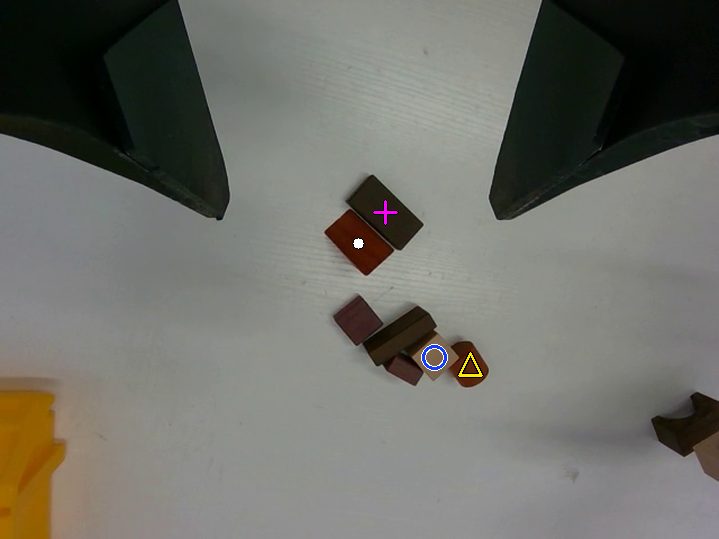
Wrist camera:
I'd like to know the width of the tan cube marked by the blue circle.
1.2 inches.
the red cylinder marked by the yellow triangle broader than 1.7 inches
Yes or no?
No.
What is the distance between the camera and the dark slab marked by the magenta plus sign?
13.9 inches.
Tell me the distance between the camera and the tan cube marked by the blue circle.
14.3 inches.
